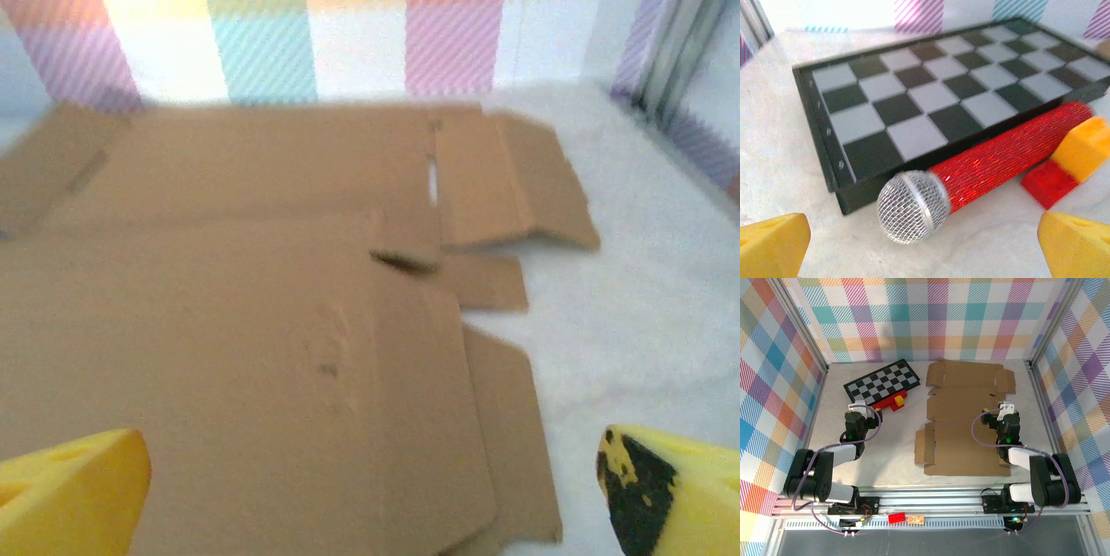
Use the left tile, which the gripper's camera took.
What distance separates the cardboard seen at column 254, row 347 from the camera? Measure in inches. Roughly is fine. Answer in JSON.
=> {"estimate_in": 9}
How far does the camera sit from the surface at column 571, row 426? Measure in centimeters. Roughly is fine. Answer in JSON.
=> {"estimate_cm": 20}
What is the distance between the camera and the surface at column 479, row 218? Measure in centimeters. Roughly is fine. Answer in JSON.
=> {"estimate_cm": 30}
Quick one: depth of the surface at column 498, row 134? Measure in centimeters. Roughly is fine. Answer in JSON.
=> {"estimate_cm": 35}
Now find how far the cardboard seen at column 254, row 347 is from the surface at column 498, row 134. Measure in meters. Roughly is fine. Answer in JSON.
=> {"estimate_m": 0.25}
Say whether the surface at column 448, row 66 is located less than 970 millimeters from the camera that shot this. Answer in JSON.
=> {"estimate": true}
